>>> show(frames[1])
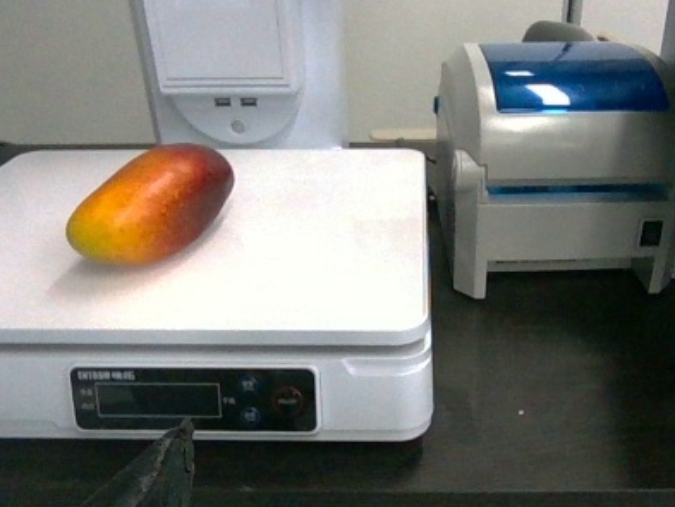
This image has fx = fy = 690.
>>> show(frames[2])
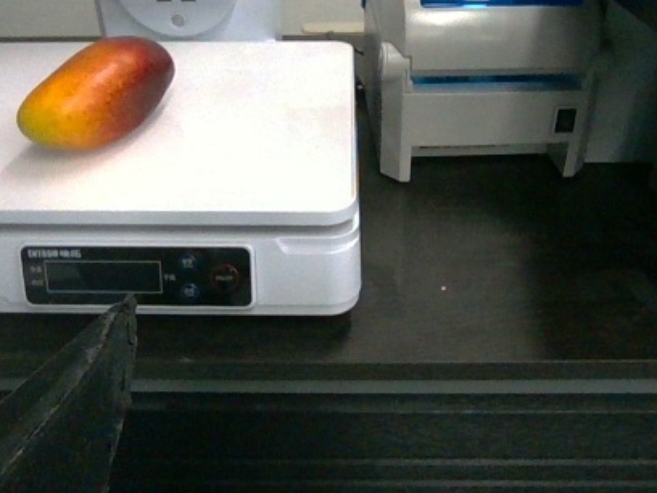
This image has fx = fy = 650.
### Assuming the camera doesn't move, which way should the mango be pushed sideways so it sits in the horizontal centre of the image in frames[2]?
right

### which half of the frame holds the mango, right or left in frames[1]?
left

